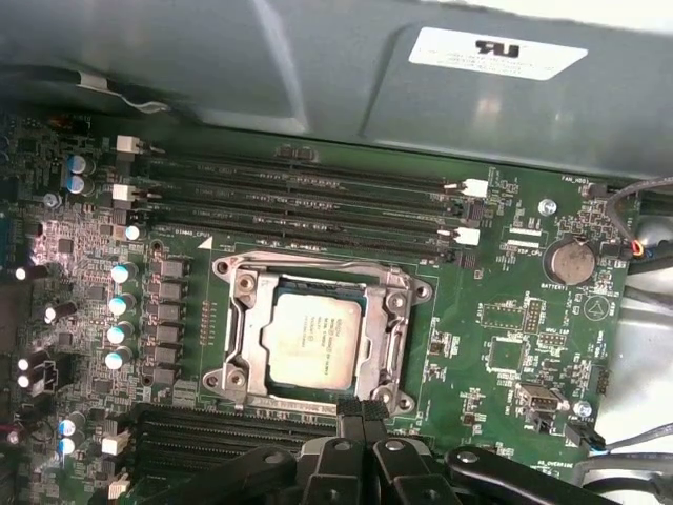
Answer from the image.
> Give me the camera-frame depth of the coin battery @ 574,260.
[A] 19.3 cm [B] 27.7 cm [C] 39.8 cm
[A] 19.3 cm
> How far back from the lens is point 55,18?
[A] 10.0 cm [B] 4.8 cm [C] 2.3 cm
[A] 10.0 cm
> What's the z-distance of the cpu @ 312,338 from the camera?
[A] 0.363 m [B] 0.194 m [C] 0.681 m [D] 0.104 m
[B] 0.194 m
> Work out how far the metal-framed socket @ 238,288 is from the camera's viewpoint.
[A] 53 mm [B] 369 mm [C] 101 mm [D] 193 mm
[D] 193 mm
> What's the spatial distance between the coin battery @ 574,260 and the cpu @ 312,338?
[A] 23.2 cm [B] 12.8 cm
[B] 12.8 cm
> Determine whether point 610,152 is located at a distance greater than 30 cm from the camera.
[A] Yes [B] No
[B] No
